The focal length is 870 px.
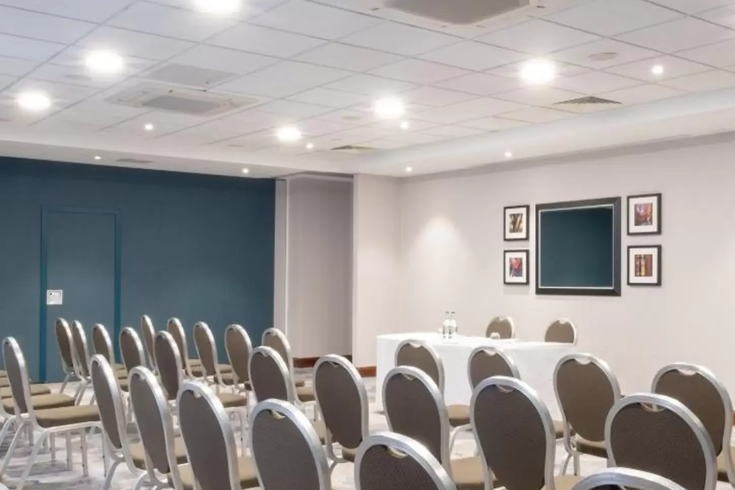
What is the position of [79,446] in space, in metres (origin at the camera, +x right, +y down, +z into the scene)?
(-2.25, 1.60, 7.14)

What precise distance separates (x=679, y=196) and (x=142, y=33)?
17.2 ft

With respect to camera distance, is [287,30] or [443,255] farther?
[443,255]

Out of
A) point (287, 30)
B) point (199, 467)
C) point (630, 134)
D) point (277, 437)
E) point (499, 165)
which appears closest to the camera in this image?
point (277, 437)

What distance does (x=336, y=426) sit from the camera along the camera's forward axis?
424 centimetres

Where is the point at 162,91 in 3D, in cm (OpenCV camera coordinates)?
(-163, -123, 736)

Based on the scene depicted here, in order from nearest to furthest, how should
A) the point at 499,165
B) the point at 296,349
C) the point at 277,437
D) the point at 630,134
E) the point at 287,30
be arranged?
1. the point at 277,437
2. the point at 287,30
3. the point at 630,134
4. the point at 499,165
5. the point at 296,349

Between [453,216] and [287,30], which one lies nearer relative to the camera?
[287,30]

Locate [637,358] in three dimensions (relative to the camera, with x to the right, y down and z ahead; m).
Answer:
(2.77, 1.16, 8.63)

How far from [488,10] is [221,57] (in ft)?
6.93

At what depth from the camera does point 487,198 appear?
35.1ft

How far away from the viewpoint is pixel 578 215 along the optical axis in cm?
934

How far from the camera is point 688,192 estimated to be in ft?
27.0

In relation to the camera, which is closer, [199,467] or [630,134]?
[199,467]

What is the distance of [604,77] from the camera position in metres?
6.47

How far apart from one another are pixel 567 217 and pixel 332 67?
13.4 feet

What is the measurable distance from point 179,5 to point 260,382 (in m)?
2.11

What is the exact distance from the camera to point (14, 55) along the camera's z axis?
6292 millimetres

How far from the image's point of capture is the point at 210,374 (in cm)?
791

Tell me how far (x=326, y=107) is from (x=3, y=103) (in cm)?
278

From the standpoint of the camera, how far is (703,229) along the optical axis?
318 inches

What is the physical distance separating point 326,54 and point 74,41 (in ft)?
5.19

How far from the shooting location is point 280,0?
484 centimetres
